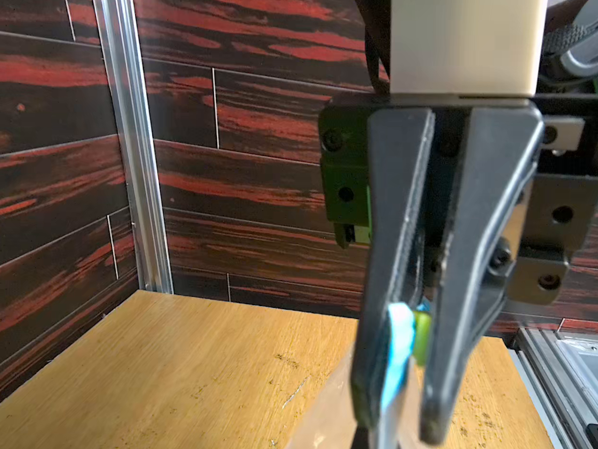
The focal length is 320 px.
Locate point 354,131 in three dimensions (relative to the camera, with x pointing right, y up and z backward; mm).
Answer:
(20, 30, -113)

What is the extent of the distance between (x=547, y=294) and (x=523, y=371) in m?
0.521

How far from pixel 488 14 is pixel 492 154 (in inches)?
1.76

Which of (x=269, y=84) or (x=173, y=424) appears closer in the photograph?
(x=173, y=424)

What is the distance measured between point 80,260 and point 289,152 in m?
0.333

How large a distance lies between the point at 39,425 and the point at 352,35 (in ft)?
1.934

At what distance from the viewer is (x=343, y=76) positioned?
0.484 meters

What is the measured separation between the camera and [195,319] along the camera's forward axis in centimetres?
57.9

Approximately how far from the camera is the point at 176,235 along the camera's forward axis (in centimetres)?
64.5

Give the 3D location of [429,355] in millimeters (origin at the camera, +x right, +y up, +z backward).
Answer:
(27, -25, -61)

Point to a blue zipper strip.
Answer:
[396,351]

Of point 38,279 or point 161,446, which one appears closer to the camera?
point 161,446

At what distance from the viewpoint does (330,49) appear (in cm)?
47.9

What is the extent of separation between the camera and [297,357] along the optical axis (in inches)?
19.57

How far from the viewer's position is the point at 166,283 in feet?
2.190

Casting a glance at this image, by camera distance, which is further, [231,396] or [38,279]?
[38,279]

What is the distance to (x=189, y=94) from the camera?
0.555 metres

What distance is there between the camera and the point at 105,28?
524 mm
